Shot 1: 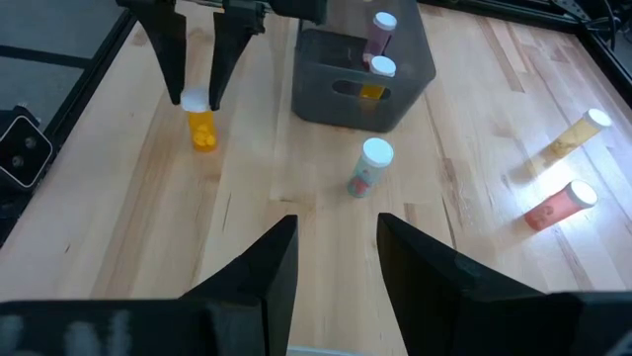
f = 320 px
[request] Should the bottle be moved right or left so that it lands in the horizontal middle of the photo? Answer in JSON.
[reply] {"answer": "right"}
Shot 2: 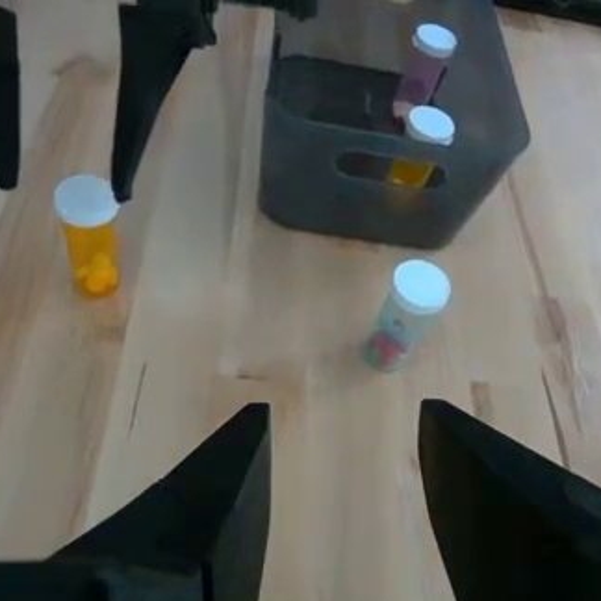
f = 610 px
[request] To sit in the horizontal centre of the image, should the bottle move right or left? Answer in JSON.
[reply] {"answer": "right"}
